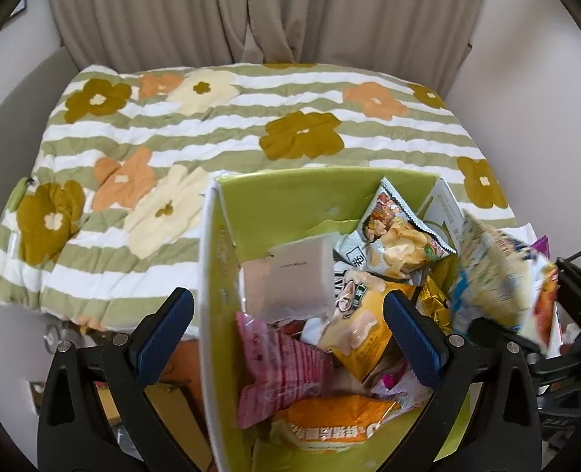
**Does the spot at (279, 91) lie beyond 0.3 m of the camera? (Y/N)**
Y.

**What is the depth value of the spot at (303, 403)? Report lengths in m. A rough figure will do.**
0.17

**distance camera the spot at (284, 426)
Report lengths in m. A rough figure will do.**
0.15

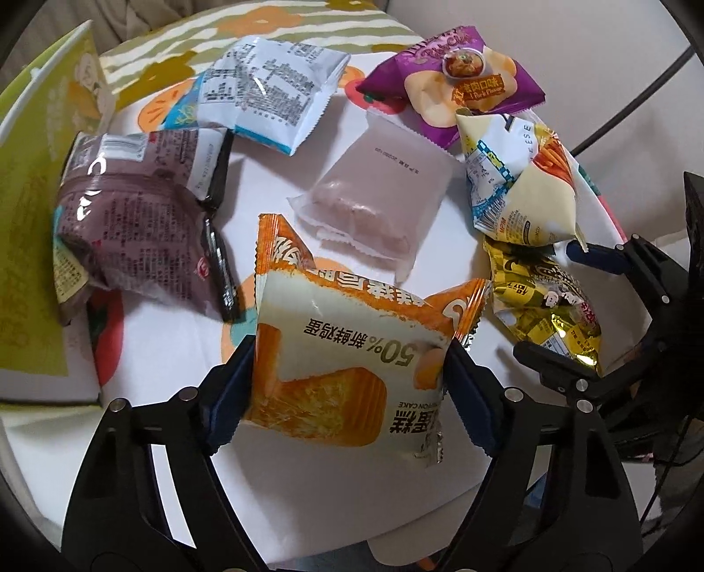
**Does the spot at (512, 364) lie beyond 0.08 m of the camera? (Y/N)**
Y.

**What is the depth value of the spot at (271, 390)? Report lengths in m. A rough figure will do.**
0.09

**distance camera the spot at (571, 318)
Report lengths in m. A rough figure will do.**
0.14

